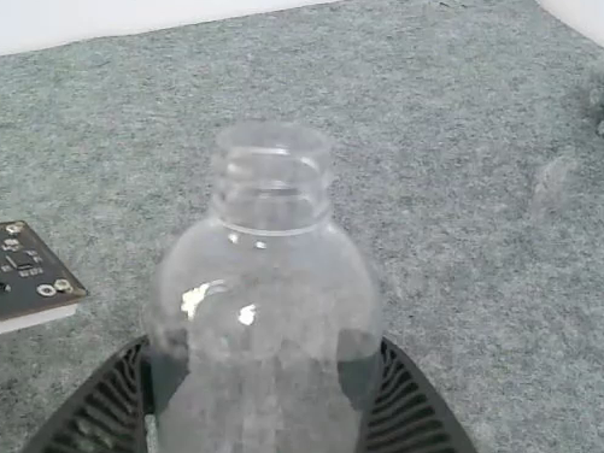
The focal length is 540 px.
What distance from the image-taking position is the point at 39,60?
0.421m

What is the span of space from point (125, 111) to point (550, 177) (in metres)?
0.290

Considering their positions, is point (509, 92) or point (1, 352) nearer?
point (1, 352)

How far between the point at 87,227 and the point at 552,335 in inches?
10.12

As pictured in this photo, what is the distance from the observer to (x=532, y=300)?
11.70 inches

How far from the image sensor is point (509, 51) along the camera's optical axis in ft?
1.582

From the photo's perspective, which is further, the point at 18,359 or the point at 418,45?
the point at 418,45

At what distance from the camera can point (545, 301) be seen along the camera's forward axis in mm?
297

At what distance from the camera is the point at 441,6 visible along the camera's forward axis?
1.739ft

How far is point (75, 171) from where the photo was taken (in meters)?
0.337

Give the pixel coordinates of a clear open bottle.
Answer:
[265, 278]

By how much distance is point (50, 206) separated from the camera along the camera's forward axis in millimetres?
316

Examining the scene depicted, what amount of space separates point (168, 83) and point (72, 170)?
4.38 inches

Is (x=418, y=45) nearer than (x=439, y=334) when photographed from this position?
No

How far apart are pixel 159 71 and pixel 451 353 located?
300 mm

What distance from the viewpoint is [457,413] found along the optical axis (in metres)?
0.249

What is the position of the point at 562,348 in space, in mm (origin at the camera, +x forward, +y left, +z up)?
(278, -130, -61)

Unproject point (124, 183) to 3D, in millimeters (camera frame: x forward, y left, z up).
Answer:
(333, 110, 26)
